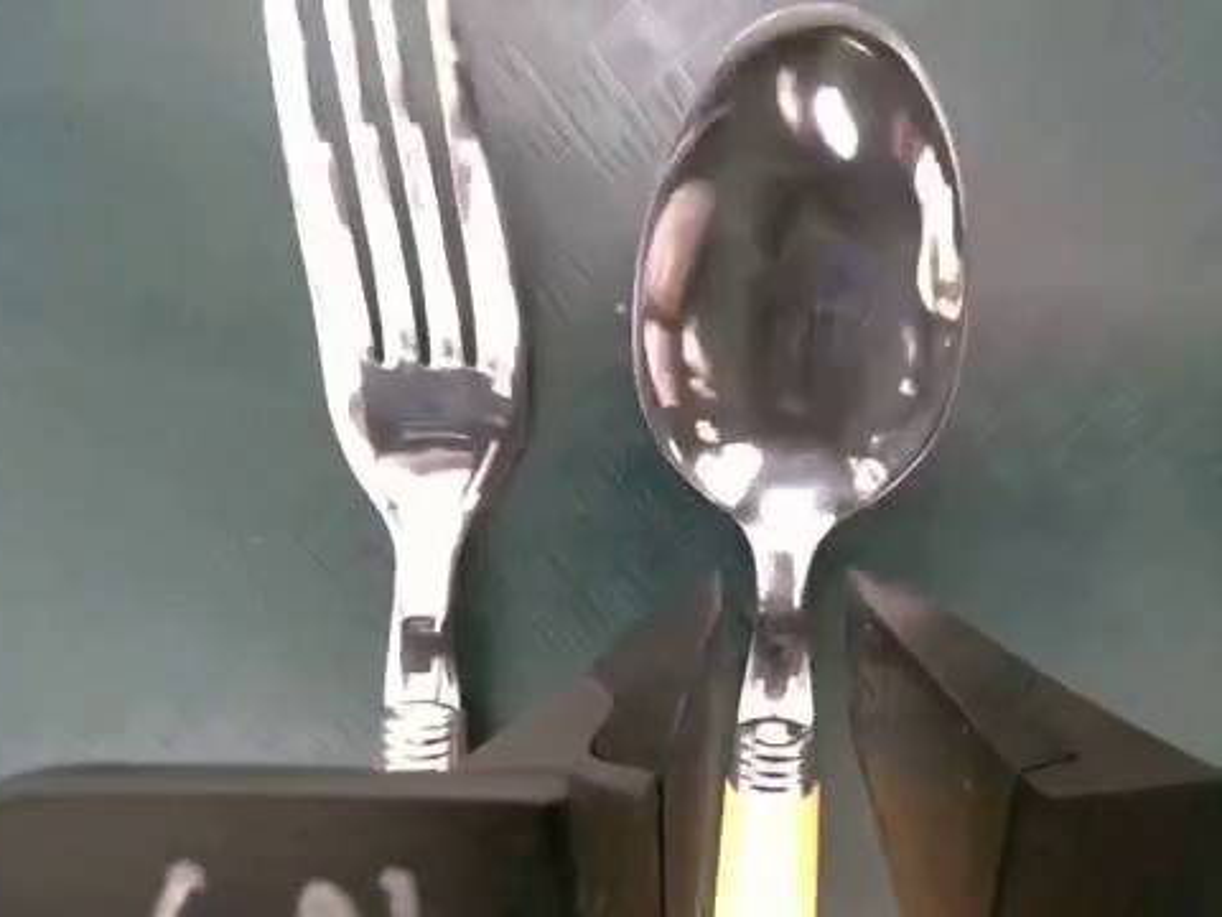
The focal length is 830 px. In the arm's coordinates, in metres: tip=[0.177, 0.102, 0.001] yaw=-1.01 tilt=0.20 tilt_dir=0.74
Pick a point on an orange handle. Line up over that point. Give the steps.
Orange handle: at (772, 818)
Going straight down, the gripper lands at: (780, 600)
Error right in the picture ≈ -0.001 m
Error up in the picture ≈ -0.028 m
Picture right, in the arm's axes = (cos(yaw), sin(yaw)) = (cos(-1.01), sin(-1.01)) = (0.532, -0.847)
Picture up, in the arm's axes = (-sin(yaw), cos(yaw)) = (0.847, 0.532)
Move = error right × picture right + error up × picture up = -0.001 × (0.532, -0.847) + (-0.028) × (0.847, 0.532) = (-0.024, -0.014) m
Goal = tip + move = (0.177, 0.102) + (-0.024, -0.014) = (0.153, 0.088) m
Length of the move = √((-0.024)² + (-0.014)²) = 0.028 m
Lined up before moving (within 0.02 m)? 0.028 ≥ 0.02, so no
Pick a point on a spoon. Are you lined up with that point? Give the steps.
Spoon: at (800, 304)
Going straight down, the gripper lands at: (780, 600)
Error right in the picture ≈ 0.001 m
Error up in the picture ≈ 0.039 m
Picture right, in the arm's axes = (cos(yaw), sin(yaw)) = (cos(-1.01), sin(-1.01)) = (0.532, -0.847)
Picture up, in the arm's axes = (-sin(yaw), cos(yaw)) = (0.847, 0.532)
Move = error right × picture right + error up × picture up = 0.001 × (0.532, -0.847) + 0.039 × (0.847, 0.532) = (0.034, 0.020) m
Goal = tip + move = (0.177, 0.102) + (0.034, 0.020) = (0.211, 0.122) m
Length of the move = √(0.034² + 0.020²) = 0.039 m
Lined up (within 0.02 m)? 0.039 ≥ 0.02, so no
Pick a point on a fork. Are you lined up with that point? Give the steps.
Fork: at (426, 406)
Going straight down, the gripper lands at: (780, 600)
Error right in the picture ≈ -0.048 m
Error up in the picture ≈ 0.025 m
Picture right, in the arm's axes = (cos(yaw), sin(yaw)) = (cos(-1.01), sin(-1.01)) = (0.532, -0.847)
Picture up, in the arm's axes = (-sin(yaw), cos(yaw)) = (0.847, 0.532)
Move = error right × picture right + error up × picture up = -0.048 × (0.532, -0.847) + 0.025 × (0.847, 0.532) = (-0.004, 0.054) m
Goal = tip + move = (0.177, 0.102) + (-0.004, 0.054) = (0.173, 0.156) m
Length of the move = √((-0.004)² + 0.054²) = 0.054 m
Lined up (within 0.02 m)? 0.054 ≥ 0.02, so no
